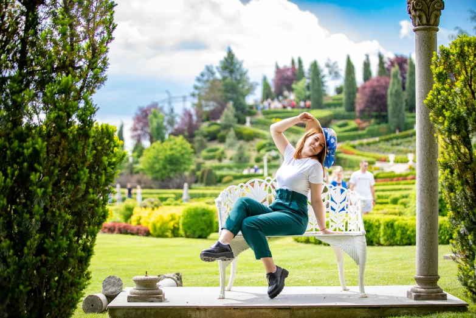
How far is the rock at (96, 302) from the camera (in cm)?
449.2
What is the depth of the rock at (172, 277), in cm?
529.7
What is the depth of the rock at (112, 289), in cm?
460.9
